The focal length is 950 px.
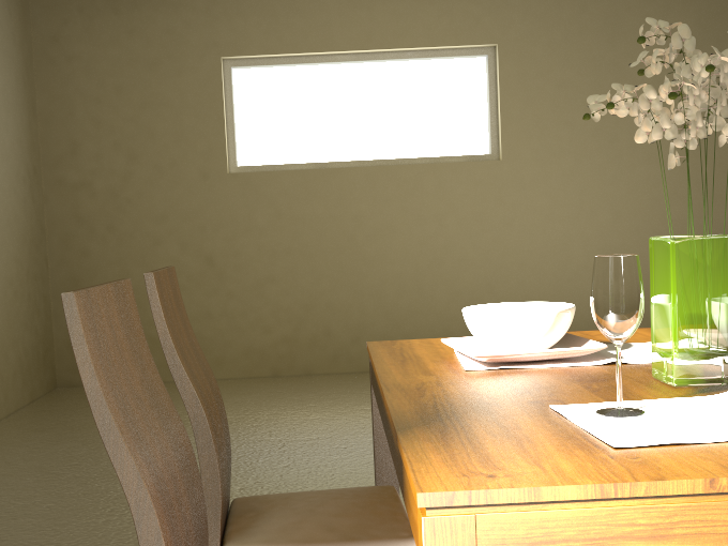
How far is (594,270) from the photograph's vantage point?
1381 mm

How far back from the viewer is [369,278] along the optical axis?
23.2 feet

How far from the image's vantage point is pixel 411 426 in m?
1.38

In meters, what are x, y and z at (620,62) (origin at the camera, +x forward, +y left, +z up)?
(7.07, -1.88, 1.54)

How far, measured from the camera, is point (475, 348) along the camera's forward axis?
208 cm

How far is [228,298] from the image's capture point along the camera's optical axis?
7.05m

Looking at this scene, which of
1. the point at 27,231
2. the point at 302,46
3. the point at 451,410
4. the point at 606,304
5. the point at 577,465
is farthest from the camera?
the point at 302,46

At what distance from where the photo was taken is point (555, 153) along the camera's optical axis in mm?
7088

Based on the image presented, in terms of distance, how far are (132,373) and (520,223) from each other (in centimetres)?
590

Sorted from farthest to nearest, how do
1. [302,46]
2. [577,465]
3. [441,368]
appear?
[302,46] → [441,368] → [577,465]

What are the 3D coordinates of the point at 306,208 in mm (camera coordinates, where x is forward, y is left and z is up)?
(7041, 425, 479)

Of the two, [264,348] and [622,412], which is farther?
[264,348]

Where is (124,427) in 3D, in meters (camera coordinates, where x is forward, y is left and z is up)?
(1.27, 0.32, -0.21)

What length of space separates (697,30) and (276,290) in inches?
143

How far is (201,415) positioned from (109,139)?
5.51 m

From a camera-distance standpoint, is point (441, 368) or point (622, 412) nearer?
point (622, 412)

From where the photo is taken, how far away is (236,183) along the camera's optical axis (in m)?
7.01

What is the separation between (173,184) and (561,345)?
210 inches

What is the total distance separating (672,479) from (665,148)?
646 cm

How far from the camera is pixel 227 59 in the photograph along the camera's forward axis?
7060 mm

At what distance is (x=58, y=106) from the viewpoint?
273 inches

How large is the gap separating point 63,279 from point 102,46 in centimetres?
173
